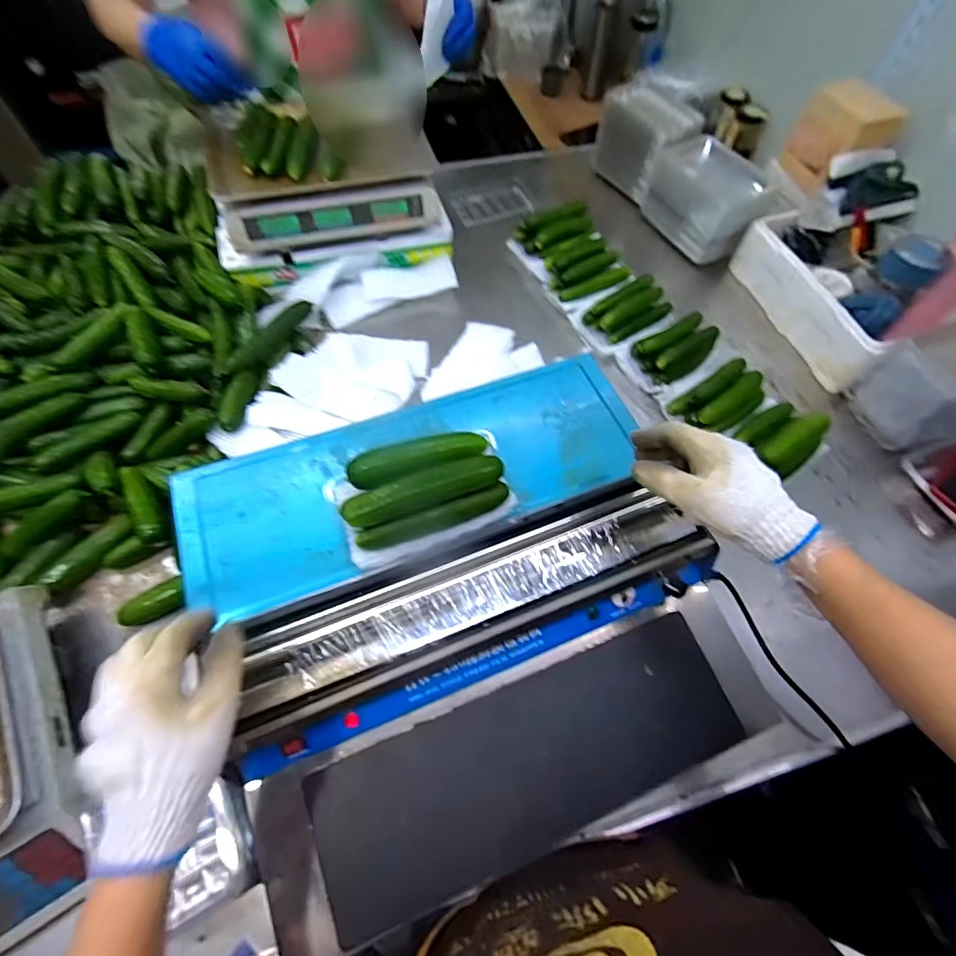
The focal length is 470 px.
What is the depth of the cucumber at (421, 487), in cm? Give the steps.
Endpoints: (344, 519), (502, 462)
Actual size ≈ 14.9 cm
Size in pixels = sqrt((502 - 344)^2 + (519 - 462)^2) = 168 px
Distance = focal length * actual size / size in pixels = 470 * 14.9 / 168 = 41.7 cm
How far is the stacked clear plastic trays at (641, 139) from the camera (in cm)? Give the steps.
Endpoints: (670, 90), (598, 175)
Actual size ≈ 23.8 cm
Size in pixels = sqrt((670 - 598)^2 + (175 - 90)^2) = 111 px
Distance = focal length * actual size / size in pixels = 470 * 23.8 / 111 = 100.8 cm
